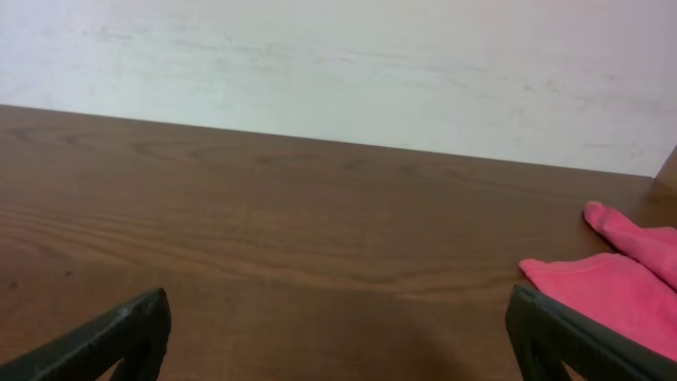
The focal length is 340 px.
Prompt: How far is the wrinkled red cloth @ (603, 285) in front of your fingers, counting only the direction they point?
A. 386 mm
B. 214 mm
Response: B

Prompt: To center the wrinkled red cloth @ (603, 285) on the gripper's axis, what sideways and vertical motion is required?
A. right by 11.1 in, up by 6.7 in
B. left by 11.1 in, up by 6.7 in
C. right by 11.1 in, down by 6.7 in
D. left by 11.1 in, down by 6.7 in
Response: C

